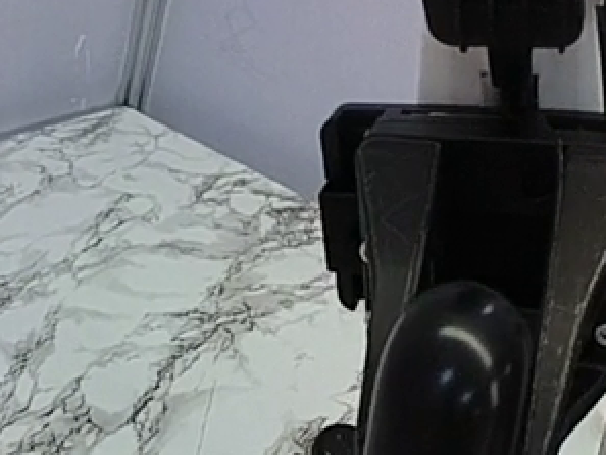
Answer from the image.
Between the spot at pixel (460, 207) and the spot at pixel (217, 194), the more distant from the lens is the spot at pixel (217, 194).
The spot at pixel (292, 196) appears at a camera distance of 31.5 inches.
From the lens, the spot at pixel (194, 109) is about 36.7 inches away.
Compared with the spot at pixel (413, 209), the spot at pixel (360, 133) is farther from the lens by 1.5 inches.
